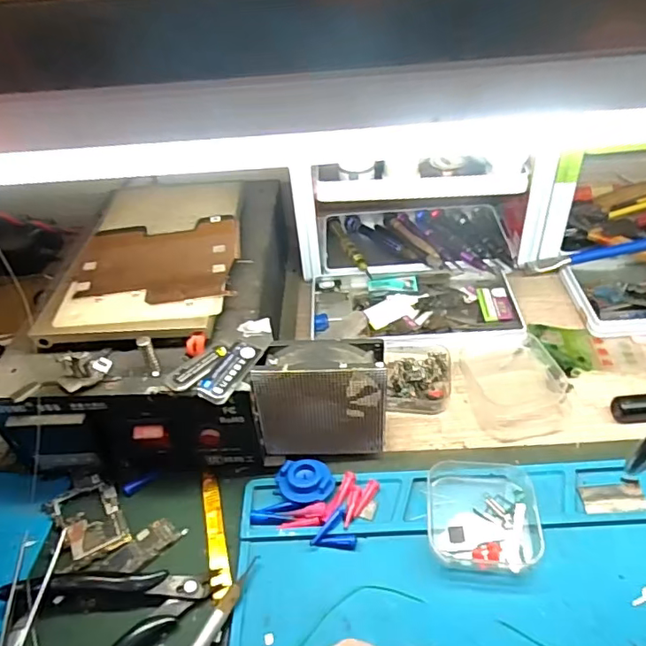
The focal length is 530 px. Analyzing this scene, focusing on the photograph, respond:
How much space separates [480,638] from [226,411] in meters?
0.182

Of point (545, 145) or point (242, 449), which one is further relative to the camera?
point (545, 145)

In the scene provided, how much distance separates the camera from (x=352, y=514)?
0.325 metres

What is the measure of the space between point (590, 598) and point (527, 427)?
4.52 inches

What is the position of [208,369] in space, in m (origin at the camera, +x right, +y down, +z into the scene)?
(-0.067, 0.027, 0.309)

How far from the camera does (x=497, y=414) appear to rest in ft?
1.244

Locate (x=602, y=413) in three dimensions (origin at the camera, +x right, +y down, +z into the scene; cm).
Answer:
(19.7, 6.4, 37.6)

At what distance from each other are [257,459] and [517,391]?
19.4 cm

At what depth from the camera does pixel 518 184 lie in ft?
1.481

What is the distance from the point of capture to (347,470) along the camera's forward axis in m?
0.346

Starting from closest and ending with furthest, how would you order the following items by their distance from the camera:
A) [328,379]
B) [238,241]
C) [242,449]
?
[328,379], [242,449], [238,241]

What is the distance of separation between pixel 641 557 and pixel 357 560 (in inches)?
6.27

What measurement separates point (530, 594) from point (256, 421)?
0.597 ft

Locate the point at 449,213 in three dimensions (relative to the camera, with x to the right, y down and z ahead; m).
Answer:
(0.135, -0.116, 0.564)

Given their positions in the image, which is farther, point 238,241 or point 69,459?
point 238,241

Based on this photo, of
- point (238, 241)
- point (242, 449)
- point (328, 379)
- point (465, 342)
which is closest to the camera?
point (328, 379)

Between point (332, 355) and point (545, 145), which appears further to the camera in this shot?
point (545, 145)

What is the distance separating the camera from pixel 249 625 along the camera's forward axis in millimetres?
288

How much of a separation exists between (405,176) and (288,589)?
0.345 m

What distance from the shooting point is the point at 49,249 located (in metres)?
0.494

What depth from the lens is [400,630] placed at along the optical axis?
27.8 centimetres

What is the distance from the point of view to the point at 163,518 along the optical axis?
0.338m

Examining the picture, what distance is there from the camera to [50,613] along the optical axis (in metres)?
0.295
